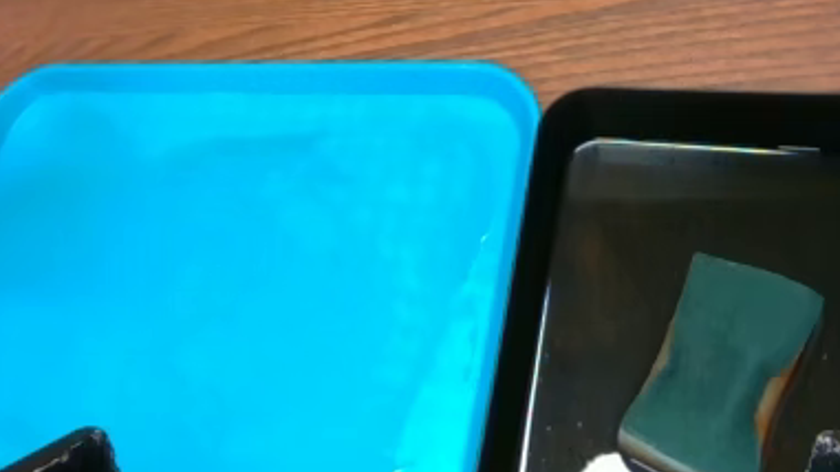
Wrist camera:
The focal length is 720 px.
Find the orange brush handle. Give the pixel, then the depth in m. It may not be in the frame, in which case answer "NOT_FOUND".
NOT_FOUND
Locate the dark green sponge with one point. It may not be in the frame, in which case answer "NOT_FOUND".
(717, 373)
